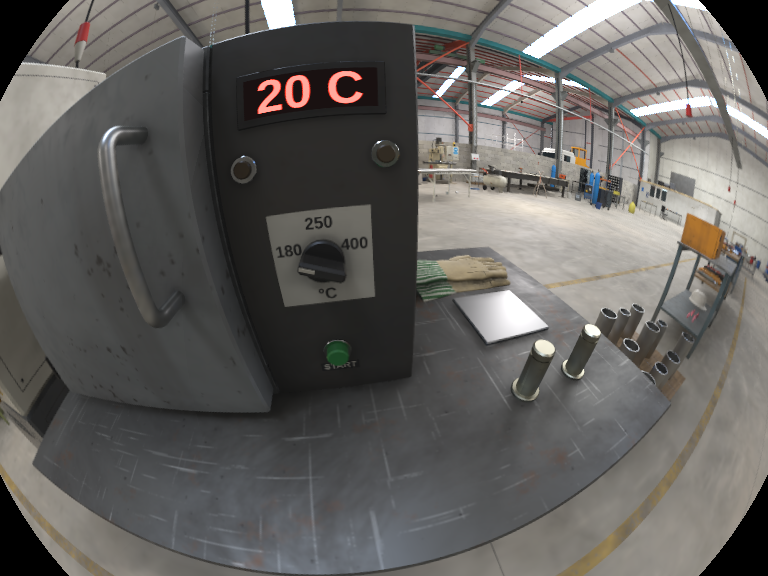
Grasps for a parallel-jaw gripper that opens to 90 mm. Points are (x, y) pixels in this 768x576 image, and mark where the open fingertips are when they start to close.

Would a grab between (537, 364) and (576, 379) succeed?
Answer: No

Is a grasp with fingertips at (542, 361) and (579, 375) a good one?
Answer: No

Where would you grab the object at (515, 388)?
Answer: [[516, 361], [554, 377]]

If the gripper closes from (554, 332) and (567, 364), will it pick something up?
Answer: No

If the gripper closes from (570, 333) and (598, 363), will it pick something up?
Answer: Yes

